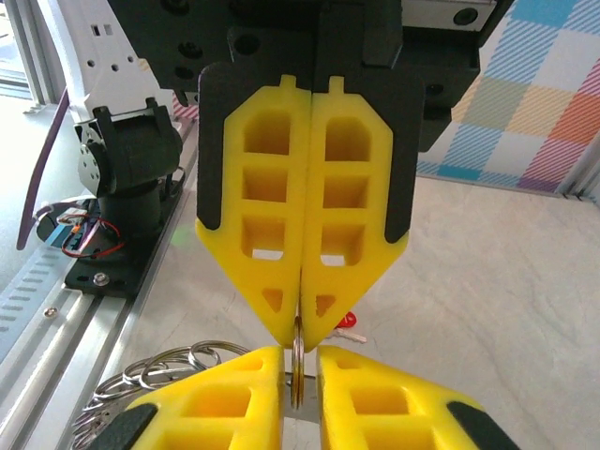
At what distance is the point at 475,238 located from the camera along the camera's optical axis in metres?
0.527

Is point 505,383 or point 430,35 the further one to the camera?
point 505,383

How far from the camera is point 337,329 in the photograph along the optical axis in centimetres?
36.7

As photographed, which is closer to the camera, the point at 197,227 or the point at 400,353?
the point at 197,227

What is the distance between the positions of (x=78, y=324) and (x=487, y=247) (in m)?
0.504

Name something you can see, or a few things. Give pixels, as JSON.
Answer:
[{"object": "red-headed key", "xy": [349, 321]}]

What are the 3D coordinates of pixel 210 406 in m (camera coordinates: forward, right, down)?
(0.071, -0.017, 0.035)

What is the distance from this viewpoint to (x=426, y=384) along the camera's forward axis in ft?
0.228

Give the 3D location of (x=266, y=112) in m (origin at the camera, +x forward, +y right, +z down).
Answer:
(0.084, -0.007, -0.026)

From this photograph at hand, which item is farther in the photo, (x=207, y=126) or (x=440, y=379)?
(x=440, y=379)

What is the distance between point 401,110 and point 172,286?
0.342 meters

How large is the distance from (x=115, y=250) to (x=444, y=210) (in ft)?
1.523

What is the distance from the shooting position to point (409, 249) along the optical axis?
1.588 ft

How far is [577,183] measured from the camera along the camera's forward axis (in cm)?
73.8

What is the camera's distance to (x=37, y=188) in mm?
313

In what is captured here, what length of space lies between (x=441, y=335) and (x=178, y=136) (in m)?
0.342

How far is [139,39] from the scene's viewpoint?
9.7 centimetres

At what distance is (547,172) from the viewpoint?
2.425 feet
